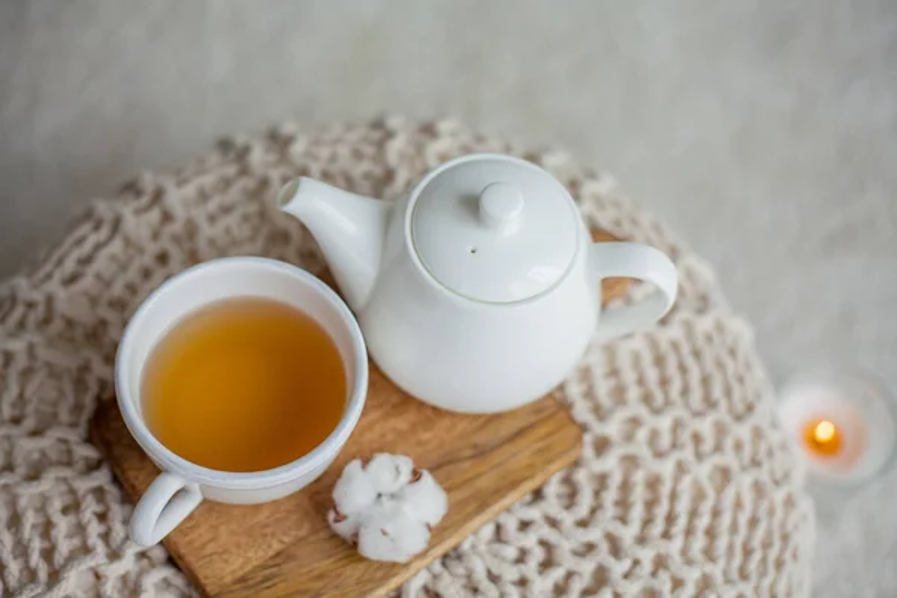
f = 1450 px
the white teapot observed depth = 59.5 cm.
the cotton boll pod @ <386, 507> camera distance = 62.7 cm.
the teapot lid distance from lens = 58.9 cm.
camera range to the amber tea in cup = 64.6 cm.
